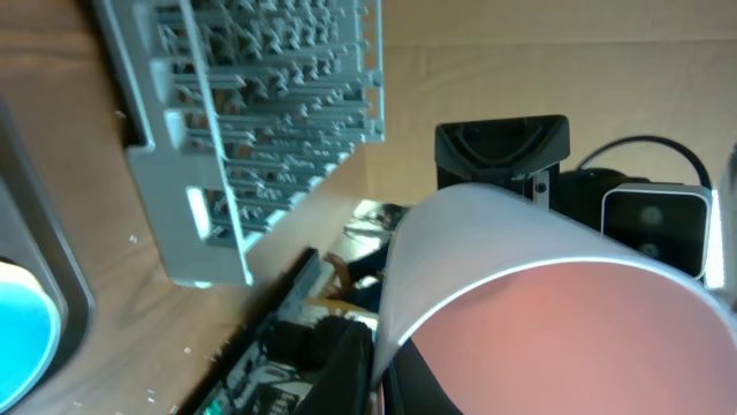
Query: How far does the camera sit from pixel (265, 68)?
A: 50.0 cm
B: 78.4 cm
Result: A
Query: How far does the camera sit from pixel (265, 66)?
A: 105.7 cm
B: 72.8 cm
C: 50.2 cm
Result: C
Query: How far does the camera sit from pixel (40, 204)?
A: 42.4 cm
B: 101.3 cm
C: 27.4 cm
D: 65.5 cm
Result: C
